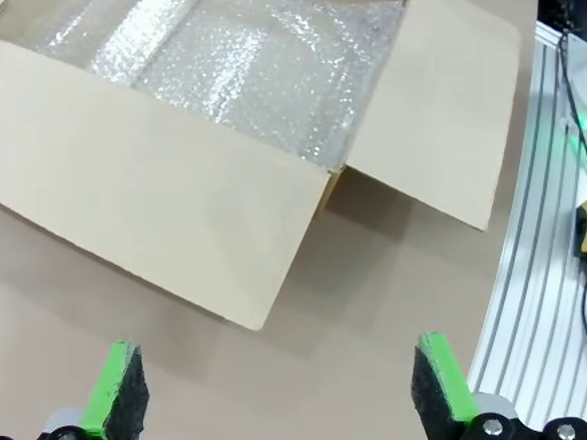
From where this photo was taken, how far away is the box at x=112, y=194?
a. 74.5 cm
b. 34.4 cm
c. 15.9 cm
b
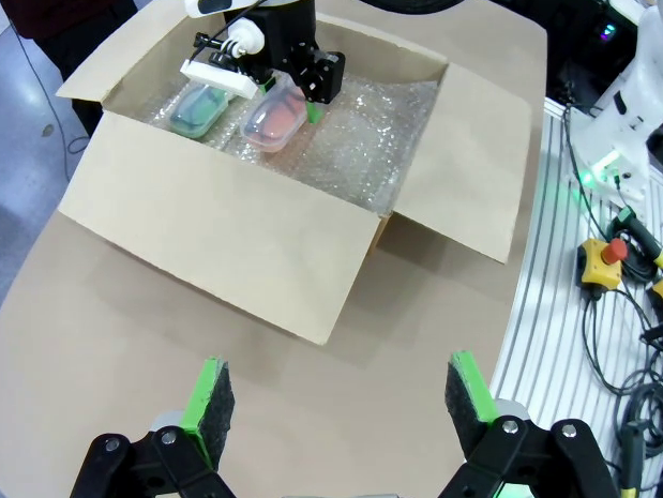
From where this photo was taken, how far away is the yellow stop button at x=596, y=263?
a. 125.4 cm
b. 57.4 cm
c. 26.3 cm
b
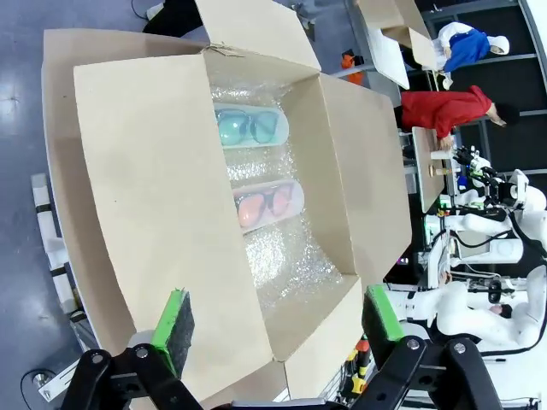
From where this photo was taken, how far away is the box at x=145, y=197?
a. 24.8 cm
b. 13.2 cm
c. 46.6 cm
a
